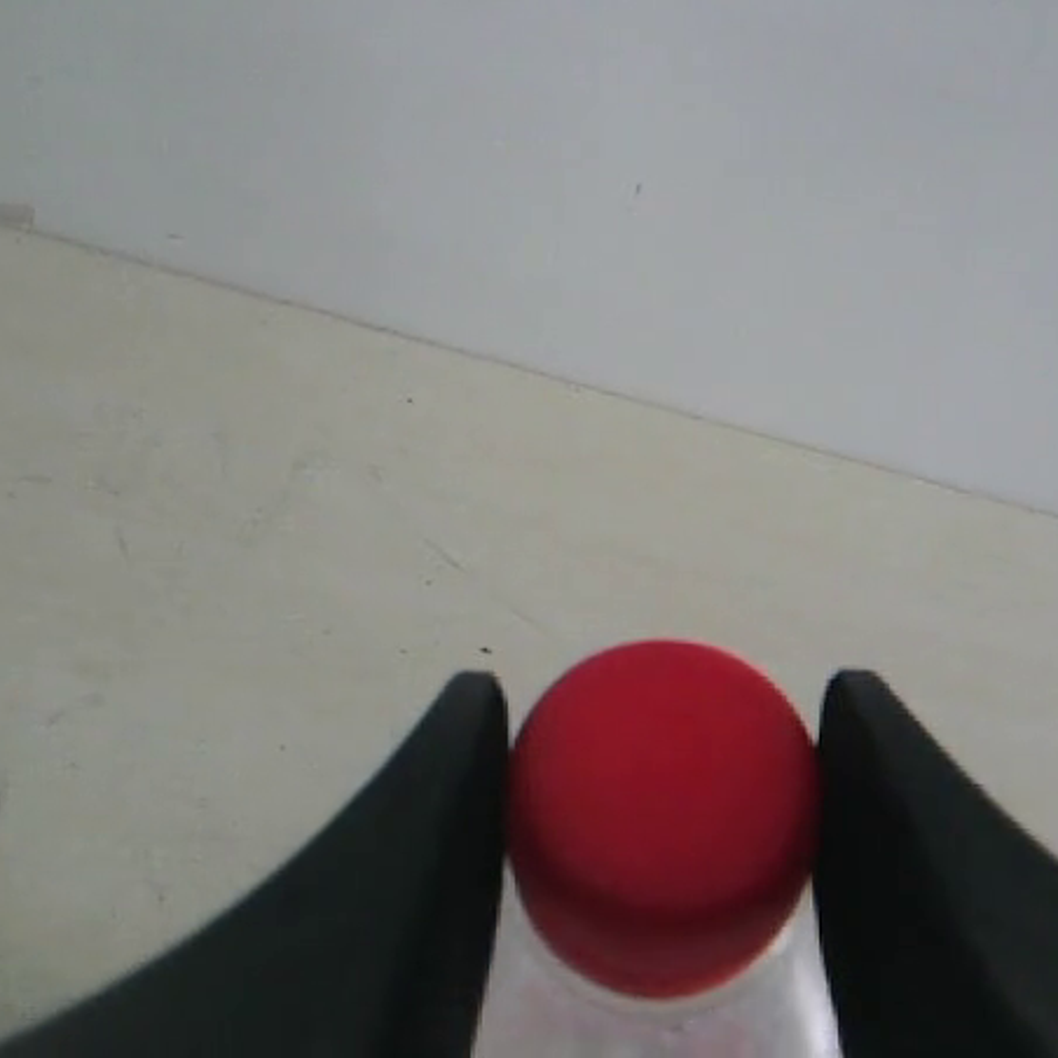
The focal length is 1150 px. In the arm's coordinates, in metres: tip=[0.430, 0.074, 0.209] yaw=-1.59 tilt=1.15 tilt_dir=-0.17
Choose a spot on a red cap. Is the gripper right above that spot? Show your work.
Red cap: at (663, 813)
Spot straight below the gripper: (665, 754)
Error right in the image ~ -0.004 m
Error up in the image ~ -0.012 m
Image right, in the arm's axes = (cos(yaw), sin(yaw)) = (cos(-1.59), sin(-1.59)) = (-0.019, -1.000)
Image up, in the arm's axes = (-sin(yaw), cos(yaw)) = (1.000, -0.019)
Move = error right * image right + error up * image up = -0.004 * (-0.019, -1.000) + (-0.012) * (1.000, -0.019) = (-0.012, 0.004) m
New position = tip + move = (0.430, 0.074) + (-0.012, 0.004) = (0.418, 0.078) m
Distance to move = sqrt((-0.012)**2 + 0.004**2) = 0.013 m
Lined up (within 0.02 m)? 0.013 < 0.02, so yes
